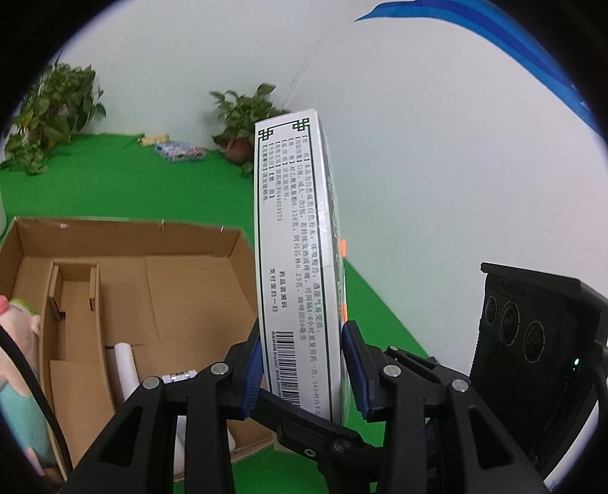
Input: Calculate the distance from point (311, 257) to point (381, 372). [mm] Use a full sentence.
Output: Point (311, 257) and point (381, 372) sit about 55 mm from each other.
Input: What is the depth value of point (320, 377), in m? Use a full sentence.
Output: The camera is separated from point (320, 377) by 0.092 m.
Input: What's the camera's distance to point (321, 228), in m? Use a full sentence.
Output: Relative to the camera, point (321, 228) sits at a depth of 0.100 m.
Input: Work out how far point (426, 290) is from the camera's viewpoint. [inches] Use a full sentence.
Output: Point (426, 290) is at a depth of 23.5 in.
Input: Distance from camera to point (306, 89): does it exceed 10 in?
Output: yes
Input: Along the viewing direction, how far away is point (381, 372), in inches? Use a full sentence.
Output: In camera coordinates, point (381, 372) has a depth of 3.0 in.
